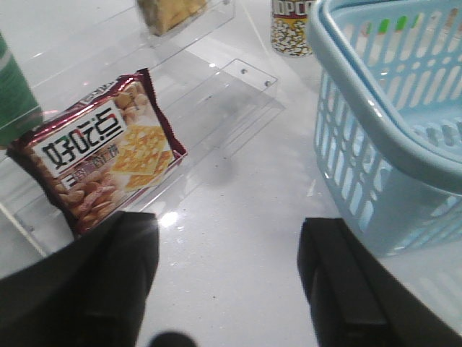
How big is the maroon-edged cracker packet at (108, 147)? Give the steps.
Real size ≈ 13.8 cm
Endpoints: (44, 191), (162, 112)
Size in pixels = sqrt((162 - 44)^2 + (191 - 112)^2) = 142 px
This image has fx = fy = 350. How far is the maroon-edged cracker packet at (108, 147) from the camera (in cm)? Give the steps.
Distance from the camera = focal length * real size / size in pixels = 350 * 13.8 / 142 = 34.0 cm
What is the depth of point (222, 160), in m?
0.440
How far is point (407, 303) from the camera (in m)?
0.074
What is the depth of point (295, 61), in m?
0.563
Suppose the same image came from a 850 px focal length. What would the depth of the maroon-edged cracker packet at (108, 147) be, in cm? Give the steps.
Distance from the camera = focal length * real size / size in pixels = 850 * 13.8 / 142 = 82.6 cm
